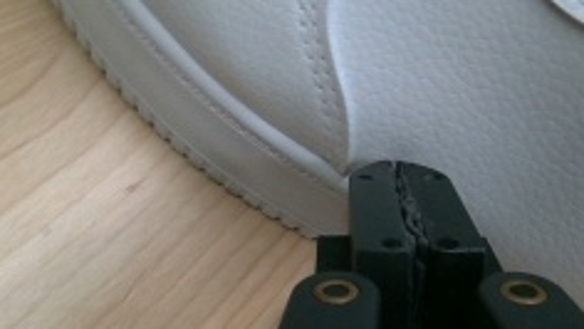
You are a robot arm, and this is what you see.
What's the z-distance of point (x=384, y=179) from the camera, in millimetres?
Somewhere near 98 millimeters.
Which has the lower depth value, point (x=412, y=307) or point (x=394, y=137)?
Point (x=412, y=307) is closest.
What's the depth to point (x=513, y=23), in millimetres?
Point (x=513, y=23) sits about 88 millimeters away.
